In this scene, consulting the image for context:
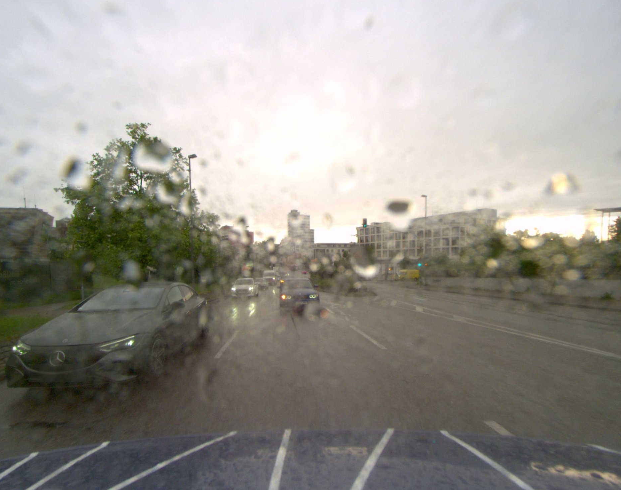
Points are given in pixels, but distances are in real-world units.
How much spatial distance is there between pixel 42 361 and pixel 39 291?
3050 cm

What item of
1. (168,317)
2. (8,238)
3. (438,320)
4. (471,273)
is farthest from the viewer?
(471,273)

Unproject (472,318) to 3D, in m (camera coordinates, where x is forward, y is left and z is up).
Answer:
(11.29, -5.80, -2.69)

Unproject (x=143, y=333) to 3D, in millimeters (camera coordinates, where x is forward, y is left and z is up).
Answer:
(4263, 2524, -1318)

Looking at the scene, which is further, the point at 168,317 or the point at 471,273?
the point at 471,273

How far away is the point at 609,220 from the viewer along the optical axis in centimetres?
7631

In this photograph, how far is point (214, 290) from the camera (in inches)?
927

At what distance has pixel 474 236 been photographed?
6193cm

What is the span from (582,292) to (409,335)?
45.4ft

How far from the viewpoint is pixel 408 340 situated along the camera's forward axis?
758 centimetres

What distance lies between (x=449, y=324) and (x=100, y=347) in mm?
9448

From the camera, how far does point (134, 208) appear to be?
26.5 metres

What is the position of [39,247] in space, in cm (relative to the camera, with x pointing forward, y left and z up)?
(2242, 2139, -20)

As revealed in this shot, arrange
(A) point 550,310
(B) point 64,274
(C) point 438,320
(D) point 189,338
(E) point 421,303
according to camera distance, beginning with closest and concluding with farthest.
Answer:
(D) point 189,338
(C) point 438,320
(A) point 550,310
(E) point 421,303
(B) point 64,274

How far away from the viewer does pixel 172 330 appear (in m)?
5.11

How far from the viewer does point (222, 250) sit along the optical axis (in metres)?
38.9

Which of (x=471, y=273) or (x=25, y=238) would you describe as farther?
(x=471, y=273)

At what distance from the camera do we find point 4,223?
2032 centimetres

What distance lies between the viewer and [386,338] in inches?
302

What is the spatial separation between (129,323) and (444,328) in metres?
8.31

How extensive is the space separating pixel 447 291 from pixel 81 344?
85.6 ft

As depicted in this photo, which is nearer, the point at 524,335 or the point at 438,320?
the point at 524,335

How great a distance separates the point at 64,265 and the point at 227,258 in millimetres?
16792
